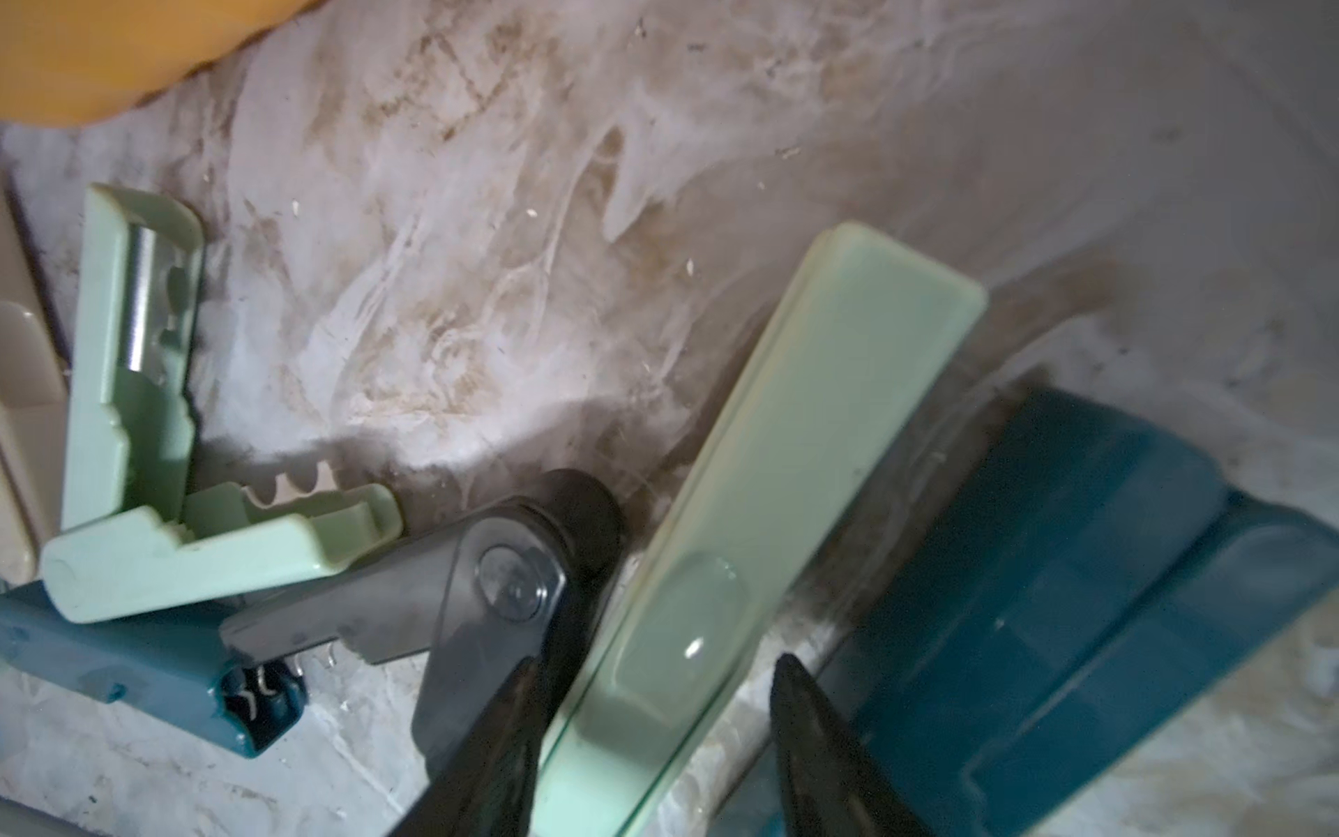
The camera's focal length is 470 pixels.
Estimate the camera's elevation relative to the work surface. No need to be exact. ~0.10 m
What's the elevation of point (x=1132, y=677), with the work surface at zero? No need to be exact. ~0.03 m
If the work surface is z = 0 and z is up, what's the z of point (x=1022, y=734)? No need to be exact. ~0.03 m
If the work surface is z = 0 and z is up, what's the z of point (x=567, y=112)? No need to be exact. ~0.00 m
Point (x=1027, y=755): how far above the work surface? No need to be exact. ~0.03 m
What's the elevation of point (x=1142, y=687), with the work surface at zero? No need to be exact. ~0.03 m
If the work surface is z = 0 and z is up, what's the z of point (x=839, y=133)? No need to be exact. ~0.00 m
